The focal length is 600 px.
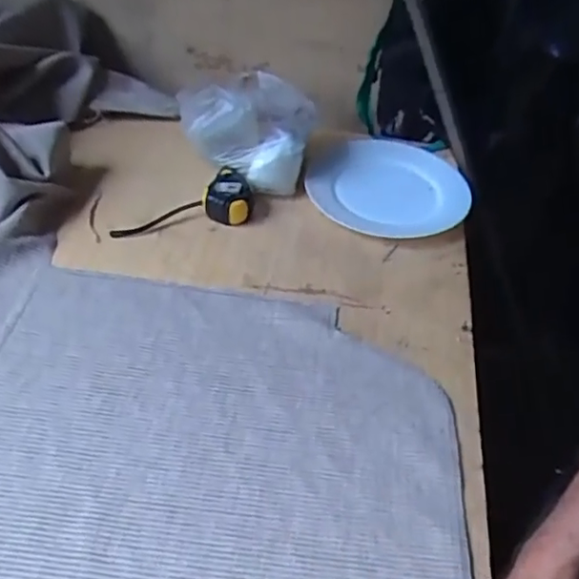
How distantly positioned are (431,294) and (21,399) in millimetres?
497

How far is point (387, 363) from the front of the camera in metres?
0.677

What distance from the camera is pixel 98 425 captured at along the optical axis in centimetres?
59.1

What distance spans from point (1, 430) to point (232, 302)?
282mm

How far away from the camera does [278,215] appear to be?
860mm

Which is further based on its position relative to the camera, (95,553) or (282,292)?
(282,292)

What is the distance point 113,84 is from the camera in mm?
1014

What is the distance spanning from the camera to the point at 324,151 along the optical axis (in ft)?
3.127

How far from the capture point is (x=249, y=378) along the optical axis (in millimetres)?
648

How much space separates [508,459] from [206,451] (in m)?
1.695

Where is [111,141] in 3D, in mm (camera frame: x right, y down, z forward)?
(-271, -224, 920)

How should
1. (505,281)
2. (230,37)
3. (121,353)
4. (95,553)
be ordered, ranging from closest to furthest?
(95,553), (121,353), (230,37), (505,281)

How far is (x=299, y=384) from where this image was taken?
64.8 centimetres

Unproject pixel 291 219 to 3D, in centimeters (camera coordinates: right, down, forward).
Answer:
(0.3, -10.0, 86.0)

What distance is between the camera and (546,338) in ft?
5.986

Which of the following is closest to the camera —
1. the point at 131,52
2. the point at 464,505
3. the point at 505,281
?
the point at 464,505

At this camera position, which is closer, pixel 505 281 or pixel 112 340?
pixel 112 340

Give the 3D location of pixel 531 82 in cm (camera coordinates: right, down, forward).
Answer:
(39.7, -33.9, 98.1)

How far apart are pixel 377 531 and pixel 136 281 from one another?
1.338 ft

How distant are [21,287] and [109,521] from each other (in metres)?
0.323

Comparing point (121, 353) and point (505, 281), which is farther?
point (505, 281)

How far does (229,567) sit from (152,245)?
42.5cm

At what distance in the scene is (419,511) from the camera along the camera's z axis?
0.547 metres
